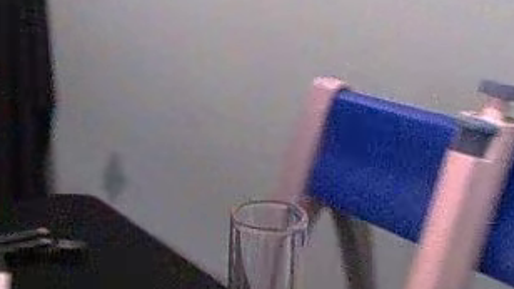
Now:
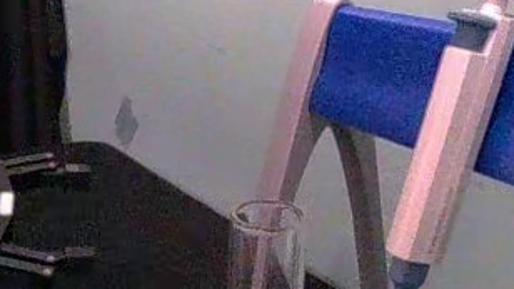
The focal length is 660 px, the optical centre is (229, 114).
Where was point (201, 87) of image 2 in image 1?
[192, 148]
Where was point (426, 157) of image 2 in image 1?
[429, 257]
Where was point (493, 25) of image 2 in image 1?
[494, 132]
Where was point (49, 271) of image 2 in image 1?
out of view
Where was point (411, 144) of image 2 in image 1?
[412, 239]
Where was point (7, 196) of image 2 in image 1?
[1, 276]
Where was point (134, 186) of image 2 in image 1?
[123, 244]
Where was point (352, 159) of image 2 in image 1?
[349, 238]
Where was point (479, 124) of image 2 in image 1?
[482, 227]
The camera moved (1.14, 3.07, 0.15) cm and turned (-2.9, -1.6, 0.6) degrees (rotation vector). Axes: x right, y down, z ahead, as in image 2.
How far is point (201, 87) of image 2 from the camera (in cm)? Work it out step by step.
Match in image 1: (192, 148)
Lens distortion: small
Without the rotation = (192, 148) rotated by (2.9, 1.6, -0.6) degrees = (211, 115)
Parallax in y = 115 − 87 = 28 px
Pixels from centre = 115 − 114 = 1 px
Depth = (focal length × move down − pixels from centre × move ahead) / parallax = (660 × 3.07 − 1 × 0.15) / 28 = (2026.2 − 0.15) / 28 = 2026.05 / 28 = 72.4 cm
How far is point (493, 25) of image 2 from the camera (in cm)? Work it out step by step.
Match in image 1: (494, 132)
Lens distortion: small
Without the rotation = (494, 132) rotated by (2.9, 1.6, -0.6) degrees = (516, 96)
Parallax in y = 96 − 25 = 71 px
Pixels from centre = 96 − 114 = -18 px
Depth = (focal length × move down − pixels from centre × move ahead) / parallax = (660 × 3.07 − (-18) × 0.15) / 71 = (2026.2 − (-2.7)) / 71 = 2028.9 / 71 = 28.6 cm
